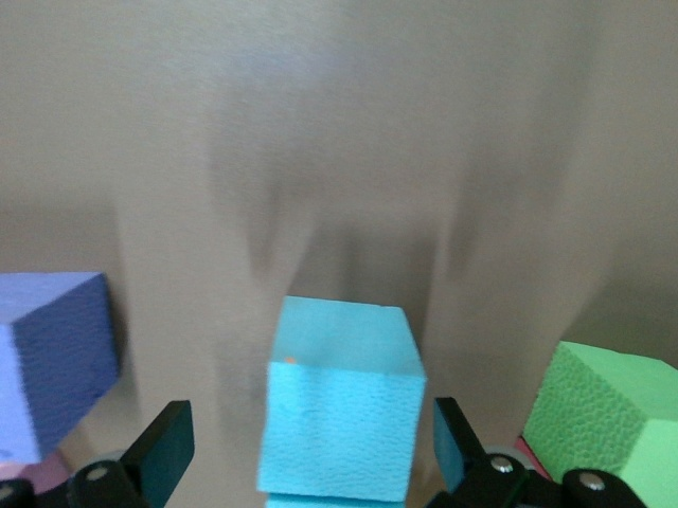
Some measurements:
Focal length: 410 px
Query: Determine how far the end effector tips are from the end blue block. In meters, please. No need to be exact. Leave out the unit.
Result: 0.03
